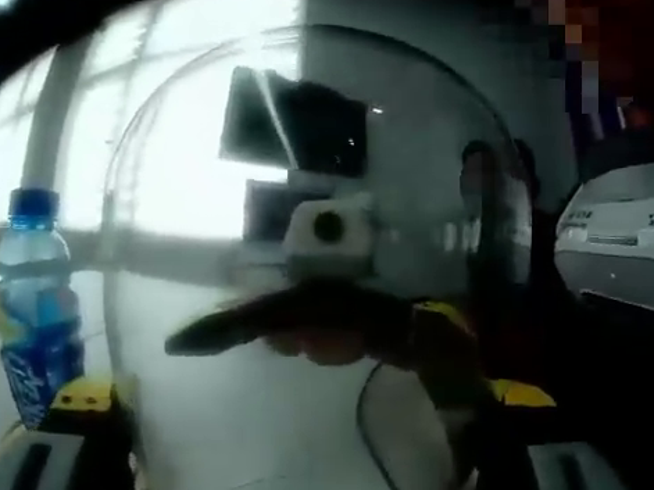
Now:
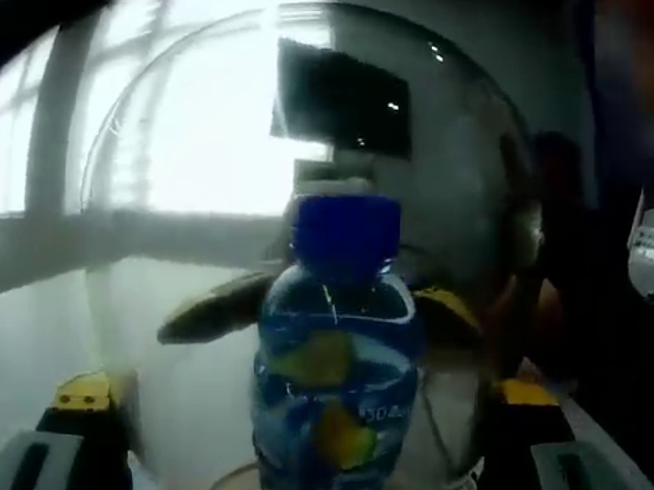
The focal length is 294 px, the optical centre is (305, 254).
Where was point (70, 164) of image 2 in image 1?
[60, 180]
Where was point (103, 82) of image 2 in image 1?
[93, 103]
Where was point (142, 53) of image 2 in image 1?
[128, 76]
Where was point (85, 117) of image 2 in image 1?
[75, 136]
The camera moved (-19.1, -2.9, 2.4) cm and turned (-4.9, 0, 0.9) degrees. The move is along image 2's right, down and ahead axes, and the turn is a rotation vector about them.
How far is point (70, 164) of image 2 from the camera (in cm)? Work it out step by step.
Match in image 1: (60, 180)
Lens distortion: too large to triangulate
Depth ≈ 153.1 cm
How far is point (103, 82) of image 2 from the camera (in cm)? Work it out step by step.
Match in image 1: (93, 103)
Lens distortion: too large to triangulate
Depth ≈ 143.7 cm
